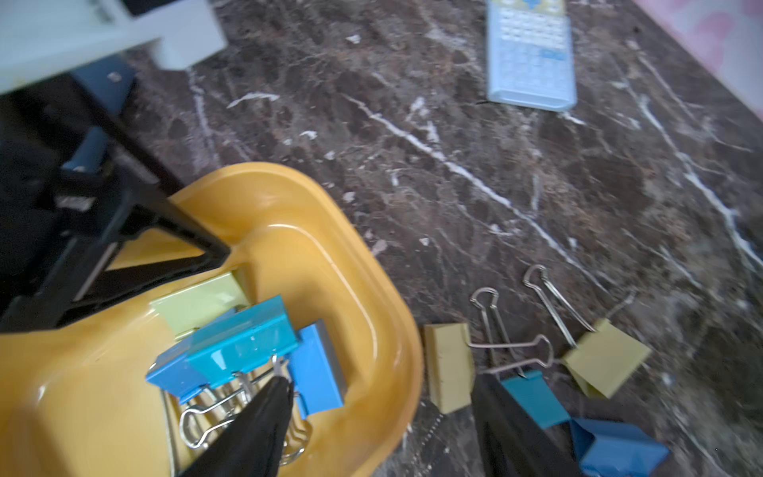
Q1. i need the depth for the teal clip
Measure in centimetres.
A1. 19.3 centimetres

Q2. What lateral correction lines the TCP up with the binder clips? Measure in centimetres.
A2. Left by 7.9 centimetres

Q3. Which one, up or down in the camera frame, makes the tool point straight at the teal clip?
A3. Down

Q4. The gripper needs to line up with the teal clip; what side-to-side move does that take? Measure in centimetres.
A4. Right by 11.2 centimetres

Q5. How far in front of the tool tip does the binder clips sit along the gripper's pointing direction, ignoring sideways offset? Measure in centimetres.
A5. 4.9 centimetres

